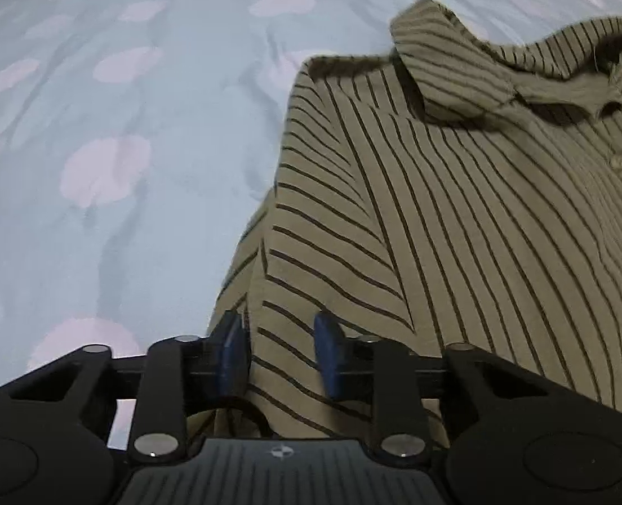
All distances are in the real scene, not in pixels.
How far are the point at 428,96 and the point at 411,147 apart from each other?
4.0 cm

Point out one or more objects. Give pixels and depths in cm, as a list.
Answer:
- dotted bedsheet (65, 83): 33.1 cm
- striped shirt (476, 207): 22.3 cm

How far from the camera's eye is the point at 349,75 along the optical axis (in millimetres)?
284

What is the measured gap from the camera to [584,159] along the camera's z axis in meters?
0.24

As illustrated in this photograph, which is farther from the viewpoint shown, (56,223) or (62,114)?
(62,114)

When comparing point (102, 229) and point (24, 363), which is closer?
point (24, 363)

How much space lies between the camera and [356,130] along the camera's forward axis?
255 mm

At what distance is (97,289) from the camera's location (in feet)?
0.68

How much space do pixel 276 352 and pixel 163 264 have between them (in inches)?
3.77

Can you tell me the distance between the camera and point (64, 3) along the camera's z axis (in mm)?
478

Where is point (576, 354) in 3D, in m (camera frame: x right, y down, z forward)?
(0.130, 0.053, 0.172)

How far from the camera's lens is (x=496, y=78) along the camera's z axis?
26.3 centimetres

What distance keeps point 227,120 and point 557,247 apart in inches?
8.95

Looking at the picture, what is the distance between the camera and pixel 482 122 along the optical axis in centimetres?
25.9

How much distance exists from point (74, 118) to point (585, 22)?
0.48 meters

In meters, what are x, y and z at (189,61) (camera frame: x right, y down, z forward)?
(-0.107, -0.168, 0.331)

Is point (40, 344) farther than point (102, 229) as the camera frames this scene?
No

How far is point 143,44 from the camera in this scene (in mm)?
359
